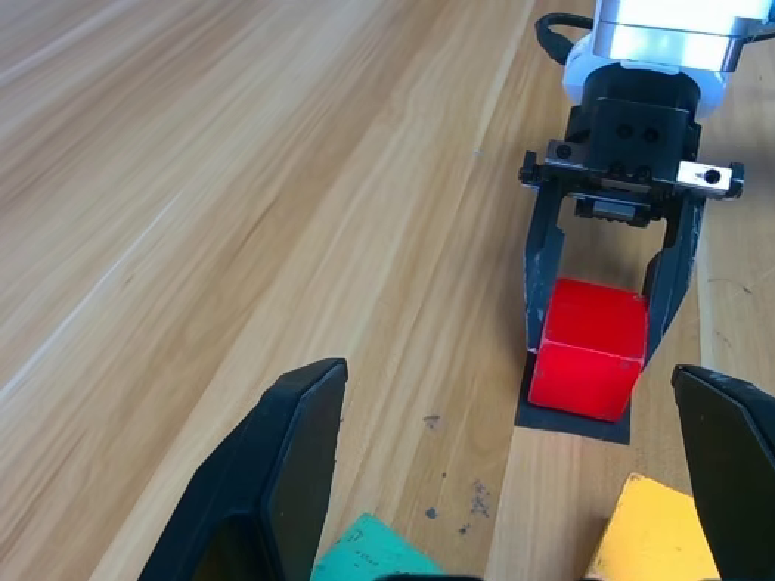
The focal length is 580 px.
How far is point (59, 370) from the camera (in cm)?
27.0
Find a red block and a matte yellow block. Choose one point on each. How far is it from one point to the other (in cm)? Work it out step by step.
Red block: pixel (592, 350), depth ≈ 22.7 cm
Matte yellow block: pixel (654, 552), depth ≈ 17.8 cm
Offset in the image plane ≈ 6.3 cm
Depth offset = 22.7 − 17.8 = 4.9 cm
Distance = √(offset in the image plane² + depth offset²) = √(6.3² + 4.9²) = 8.0 cm
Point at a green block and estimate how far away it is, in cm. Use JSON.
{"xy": [369, 553], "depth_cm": 17.6}
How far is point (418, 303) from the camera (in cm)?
30.2
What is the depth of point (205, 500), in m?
0.077
